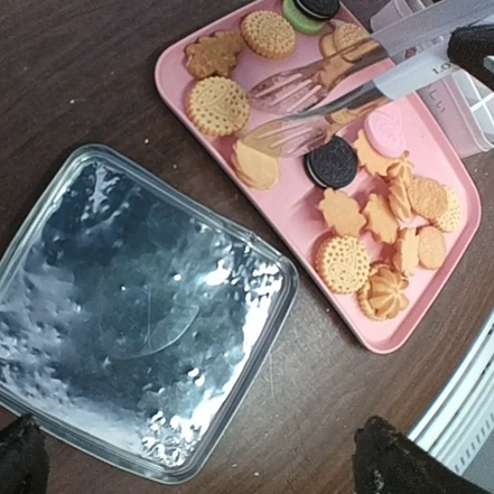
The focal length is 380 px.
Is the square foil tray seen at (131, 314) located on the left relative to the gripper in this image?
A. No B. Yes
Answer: B.
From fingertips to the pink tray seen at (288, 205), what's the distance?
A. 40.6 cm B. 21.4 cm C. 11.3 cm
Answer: B.
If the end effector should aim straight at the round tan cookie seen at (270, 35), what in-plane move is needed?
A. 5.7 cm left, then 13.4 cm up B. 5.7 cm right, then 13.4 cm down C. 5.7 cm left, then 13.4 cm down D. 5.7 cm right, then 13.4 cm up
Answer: D.
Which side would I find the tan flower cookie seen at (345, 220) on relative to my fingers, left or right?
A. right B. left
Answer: A.
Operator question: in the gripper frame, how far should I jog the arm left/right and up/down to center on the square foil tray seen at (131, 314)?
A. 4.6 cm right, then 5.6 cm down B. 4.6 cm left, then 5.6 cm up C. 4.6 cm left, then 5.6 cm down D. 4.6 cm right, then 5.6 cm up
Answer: C.
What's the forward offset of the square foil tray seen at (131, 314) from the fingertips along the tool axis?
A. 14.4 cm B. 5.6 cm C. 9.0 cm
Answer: A.
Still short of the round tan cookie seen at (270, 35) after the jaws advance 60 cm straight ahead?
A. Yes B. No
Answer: B.
